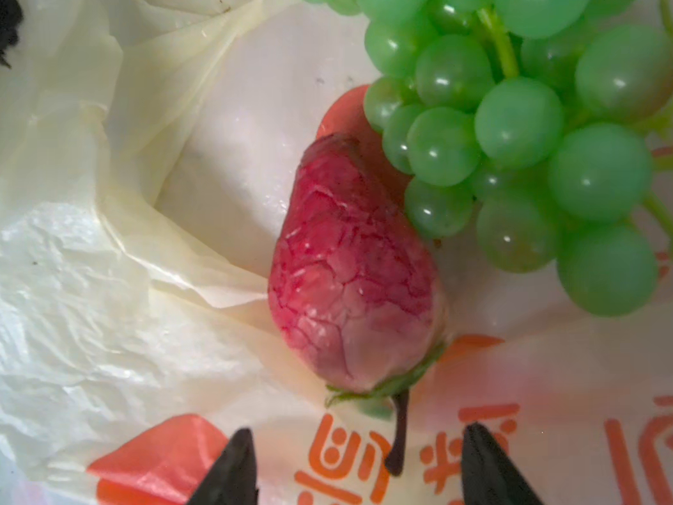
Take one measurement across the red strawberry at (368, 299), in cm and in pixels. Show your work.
Actual size ≈ 4.2 cm
Endpoints: (294, 350), (430, 257)
Size in the image = √((430 - 294)² + (350 - 257)²) = 165 px
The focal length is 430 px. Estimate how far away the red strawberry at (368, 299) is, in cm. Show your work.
Distance = focal length × actual size / size in the image = 430 × 4.2 / 165 = 10.9 cm
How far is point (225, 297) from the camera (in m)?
0.142
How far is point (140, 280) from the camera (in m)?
0.137
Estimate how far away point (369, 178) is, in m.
0.121
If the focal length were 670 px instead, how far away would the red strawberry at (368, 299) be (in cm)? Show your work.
Distance = focal length × actual size / size in the image = 670 × 4.2 / 165 = 17.1 cm
